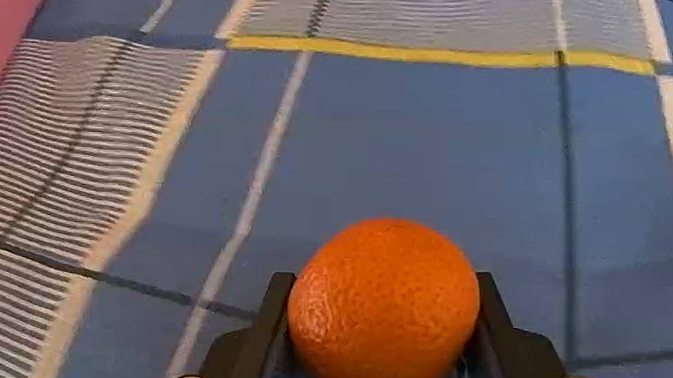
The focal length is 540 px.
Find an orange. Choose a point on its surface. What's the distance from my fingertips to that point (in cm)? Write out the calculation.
Where the fingertips would meet: pixel (384, 292), depth ≈ 12.9 cm
Orange: pixel (384, 304), depth ≈ 9.2 cm
Ahead = object depth - fingertip depth = 9.2 - 12.9 = -3.7 cm
Right of the fingertips ≈ 0.0 cm
Down from the fingertips ≈ -0.8 cm
Total distance = √(ahead² + right² + down²) = √((-3.7)² + 0.0² + (-0.8)²) = 3.8 cm
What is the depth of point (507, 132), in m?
0.17
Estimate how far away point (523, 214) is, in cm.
14.8
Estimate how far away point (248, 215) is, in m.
0.15
